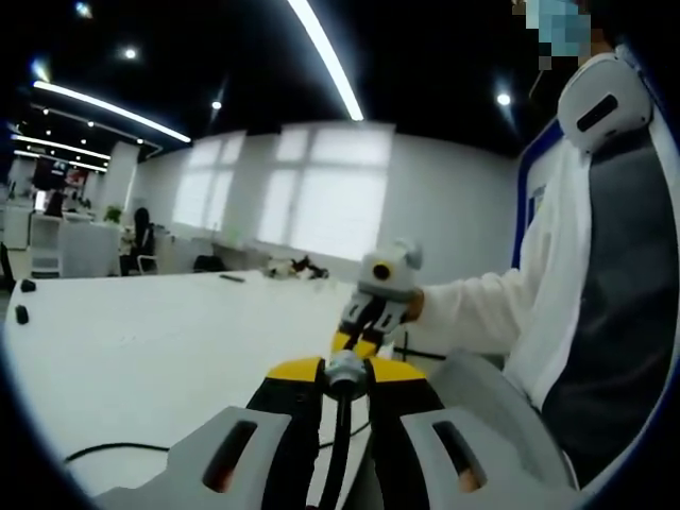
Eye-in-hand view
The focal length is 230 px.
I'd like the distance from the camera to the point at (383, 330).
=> approx. 258 mm
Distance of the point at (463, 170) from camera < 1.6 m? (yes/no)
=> no
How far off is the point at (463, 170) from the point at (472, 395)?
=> approx. 2641 mm
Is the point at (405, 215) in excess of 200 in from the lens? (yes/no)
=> no
